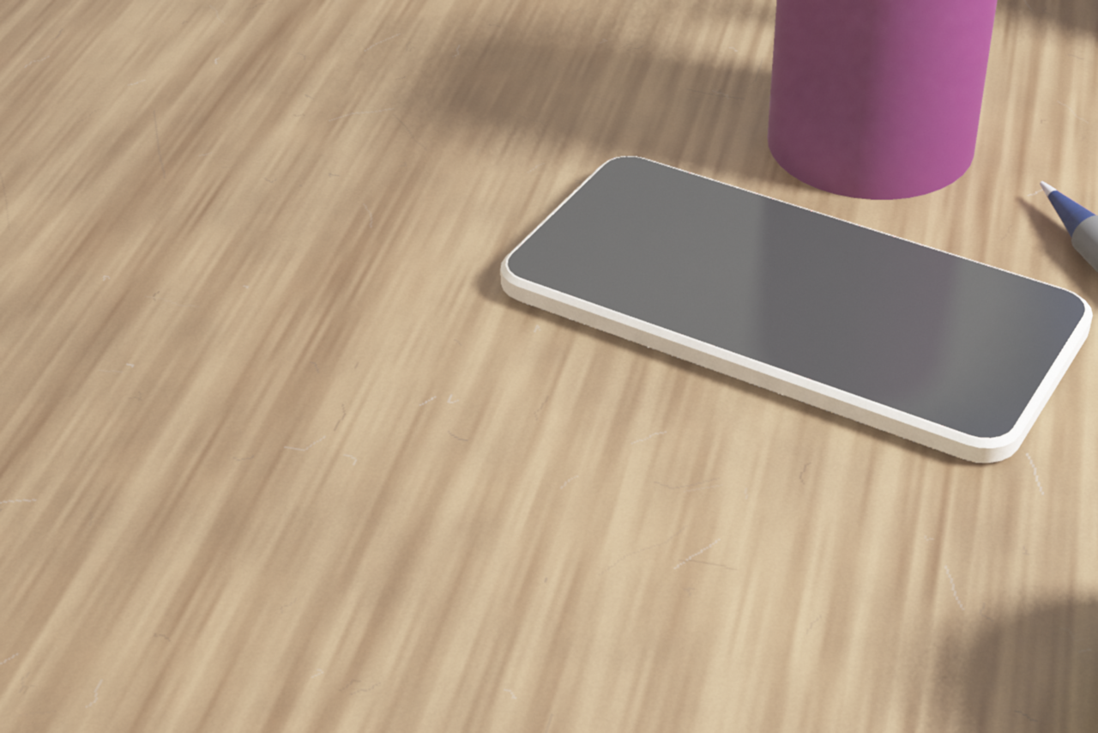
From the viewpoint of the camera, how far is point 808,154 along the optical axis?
0.590m

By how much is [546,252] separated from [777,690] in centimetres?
16.8

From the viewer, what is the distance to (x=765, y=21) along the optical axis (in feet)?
2.216

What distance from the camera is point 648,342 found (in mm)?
532

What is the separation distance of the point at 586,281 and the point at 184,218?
0.428 ft

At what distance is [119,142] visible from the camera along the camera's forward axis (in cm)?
62.1

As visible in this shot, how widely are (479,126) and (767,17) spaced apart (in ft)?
0.397

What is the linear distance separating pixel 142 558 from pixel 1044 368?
23.9 centimetres

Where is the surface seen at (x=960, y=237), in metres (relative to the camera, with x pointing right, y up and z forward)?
(0.122, 0.038, 0.574)

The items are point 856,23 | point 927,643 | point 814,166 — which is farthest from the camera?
point 814,166

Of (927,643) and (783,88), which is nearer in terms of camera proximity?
(927,643)

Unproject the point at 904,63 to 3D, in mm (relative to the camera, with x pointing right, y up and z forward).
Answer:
(103, 88, 559)

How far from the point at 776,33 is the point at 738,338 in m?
0.114

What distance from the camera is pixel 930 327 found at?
527mm

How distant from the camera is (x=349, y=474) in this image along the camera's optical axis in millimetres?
497

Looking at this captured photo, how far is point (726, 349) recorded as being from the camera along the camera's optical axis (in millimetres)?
521

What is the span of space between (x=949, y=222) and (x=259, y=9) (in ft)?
0.861

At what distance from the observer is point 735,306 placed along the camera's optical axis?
0.535 metres

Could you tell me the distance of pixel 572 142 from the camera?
2.024 feet

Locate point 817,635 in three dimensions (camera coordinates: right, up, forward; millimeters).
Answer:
(63, -63, 451)

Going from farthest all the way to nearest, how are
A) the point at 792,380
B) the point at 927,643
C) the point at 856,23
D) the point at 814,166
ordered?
1. the point at 814,166
2. the point at 856,23
3. the point at 792,380
4. the point at 927,643

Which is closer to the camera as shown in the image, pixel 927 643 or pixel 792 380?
pixel 927 643

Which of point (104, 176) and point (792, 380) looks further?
point (104, 176)
